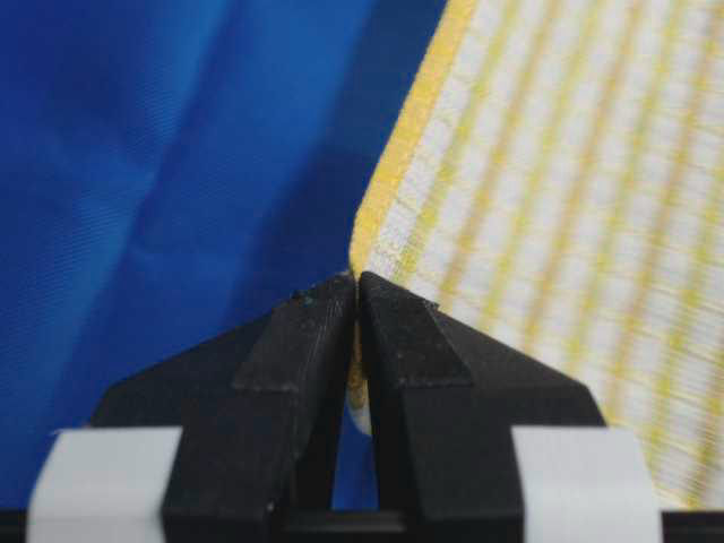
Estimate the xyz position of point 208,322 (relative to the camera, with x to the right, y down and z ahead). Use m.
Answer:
(-0.042, 0.017, 0.215)

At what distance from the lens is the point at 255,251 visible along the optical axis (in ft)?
0.725

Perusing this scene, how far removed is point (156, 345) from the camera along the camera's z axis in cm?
21.5

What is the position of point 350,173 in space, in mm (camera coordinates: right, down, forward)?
(0, -29, 226)

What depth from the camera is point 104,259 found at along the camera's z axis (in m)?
0.224

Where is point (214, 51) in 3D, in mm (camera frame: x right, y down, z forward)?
(-46, -73, 244)

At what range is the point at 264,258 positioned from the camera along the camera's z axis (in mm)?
220

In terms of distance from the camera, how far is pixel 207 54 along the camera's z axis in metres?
0.244

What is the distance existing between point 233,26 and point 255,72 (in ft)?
0.061

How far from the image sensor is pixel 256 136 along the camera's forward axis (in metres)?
0.234

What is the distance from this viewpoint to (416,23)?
24.2 centimetres

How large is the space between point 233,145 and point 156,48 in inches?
1.78

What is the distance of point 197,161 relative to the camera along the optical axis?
232 mm

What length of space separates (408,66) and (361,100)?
0.020m

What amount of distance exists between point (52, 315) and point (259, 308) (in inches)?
2.51

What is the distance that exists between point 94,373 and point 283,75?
11.3cm

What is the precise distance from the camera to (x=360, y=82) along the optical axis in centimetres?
23.6

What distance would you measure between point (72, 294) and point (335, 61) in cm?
11.2
